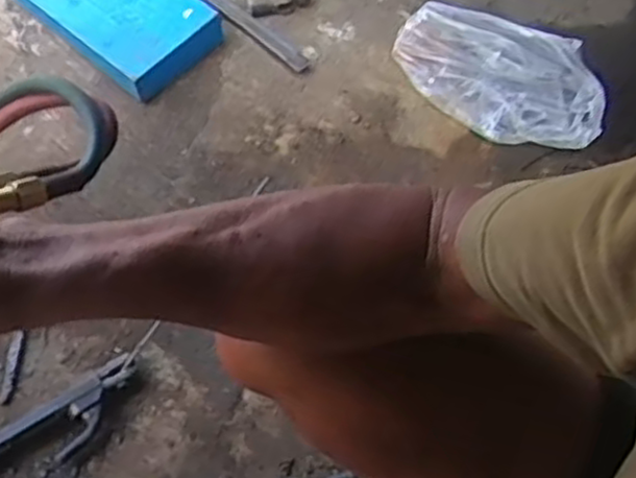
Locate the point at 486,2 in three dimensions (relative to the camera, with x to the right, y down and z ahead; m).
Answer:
(0.222, -0.311, 1.033)

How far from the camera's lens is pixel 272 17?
1014mm

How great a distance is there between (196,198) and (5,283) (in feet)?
1.826

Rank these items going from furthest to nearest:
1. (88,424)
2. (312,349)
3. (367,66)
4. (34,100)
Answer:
(367,66)
(88,424)
(34,100)
(312,349)

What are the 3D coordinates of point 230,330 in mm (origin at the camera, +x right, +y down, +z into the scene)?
(-45, 47, 406)

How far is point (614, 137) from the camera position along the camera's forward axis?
35.25 inches

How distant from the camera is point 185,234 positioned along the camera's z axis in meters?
0.383

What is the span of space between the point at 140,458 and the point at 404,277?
0.470 metres

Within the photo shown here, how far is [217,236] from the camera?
385 millimetres

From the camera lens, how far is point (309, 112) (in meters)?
0.958

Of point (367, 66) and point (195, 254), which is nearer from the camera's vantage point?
point (195, 254)

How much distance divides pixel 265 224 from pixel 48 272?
10.6 centimetres

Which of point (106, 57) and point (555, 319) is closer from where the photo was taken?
point (555, 319)

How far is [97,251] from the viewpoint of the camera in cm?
36.8

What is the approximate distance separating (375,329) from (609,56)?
2.199ft

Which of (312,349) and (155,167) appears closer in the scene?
(312,349)

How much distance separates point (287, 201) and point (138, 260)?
0.269 feet

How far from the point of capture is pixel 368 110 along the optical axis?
954 millimetres

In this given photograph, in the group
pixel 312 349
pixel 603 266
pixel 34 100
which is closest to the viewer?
pixel 603 266

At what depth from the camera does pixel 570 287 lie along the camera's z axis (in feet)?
1.042

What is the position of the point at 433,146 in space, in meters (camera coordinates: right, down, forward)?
(0.136, -0.109, 0.927)

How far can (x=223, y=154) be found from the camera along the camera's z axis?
36.81 inches

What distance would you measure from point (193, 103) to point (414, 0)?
0.318 metres
